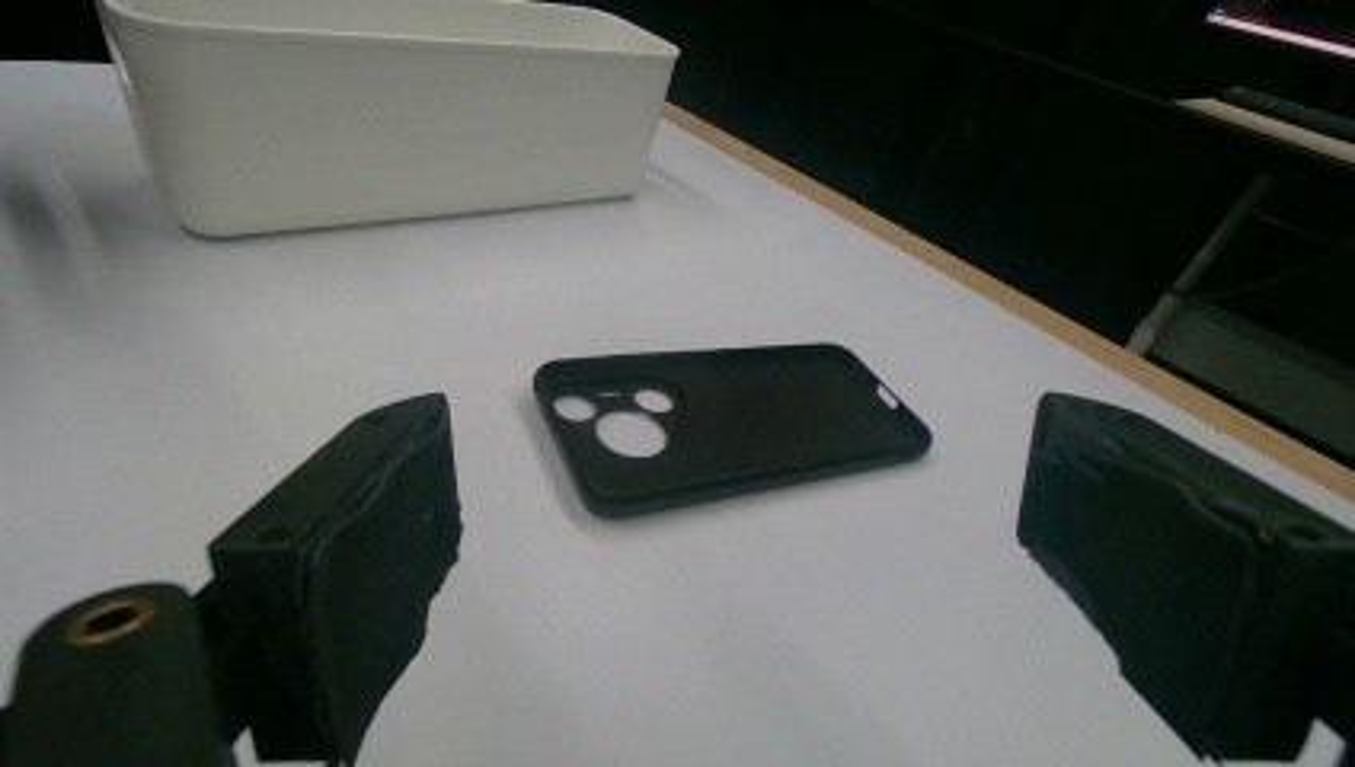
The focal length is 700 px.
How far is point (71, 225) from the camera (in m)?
0.302
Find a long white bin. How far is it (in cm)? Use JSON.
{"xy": [330, 113], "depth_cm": 31.1}
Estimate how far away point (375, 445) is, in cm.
7.9
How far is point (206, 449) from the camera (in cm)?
22.4
